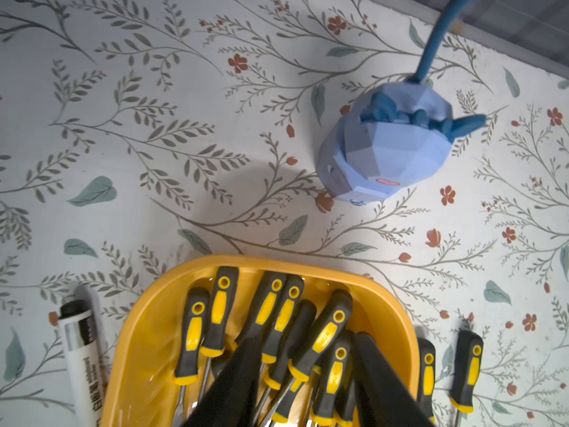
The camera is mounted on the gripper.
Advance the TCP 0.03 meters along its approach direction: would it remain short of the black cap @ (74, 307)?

yes

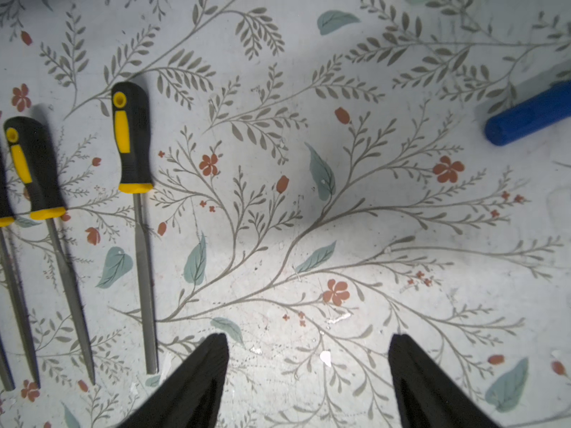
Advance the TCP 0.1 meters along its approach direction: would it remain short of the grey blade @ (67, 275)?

no

